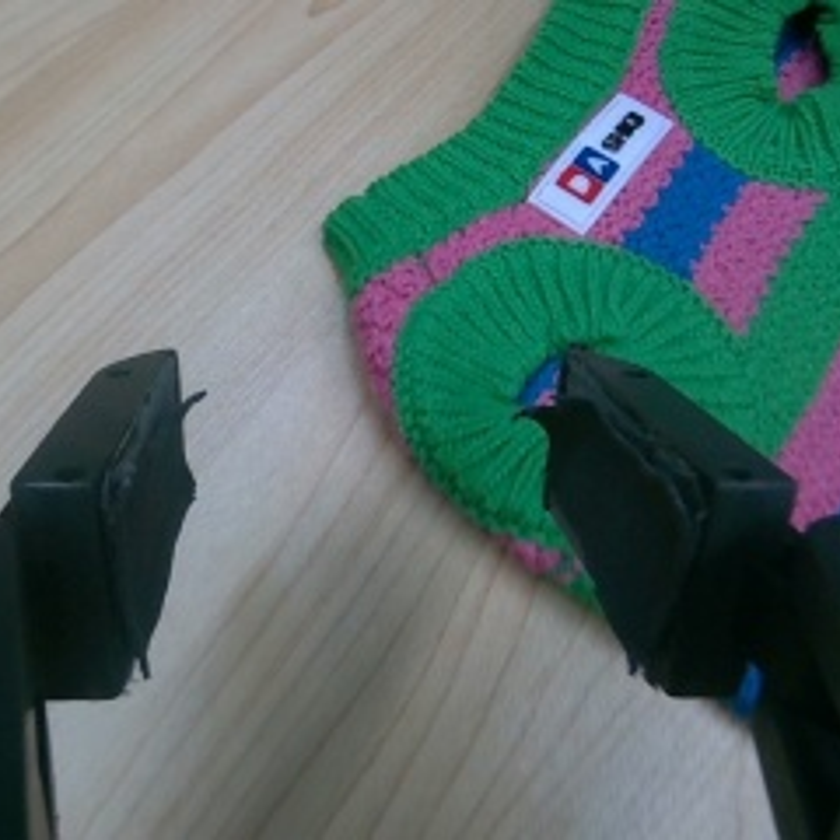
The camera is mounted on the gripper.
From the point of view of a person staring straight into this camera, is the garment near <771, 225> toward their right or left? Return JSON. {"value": "left"}
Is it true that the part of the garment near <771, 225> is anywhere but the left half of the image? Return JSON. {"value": "yes"}
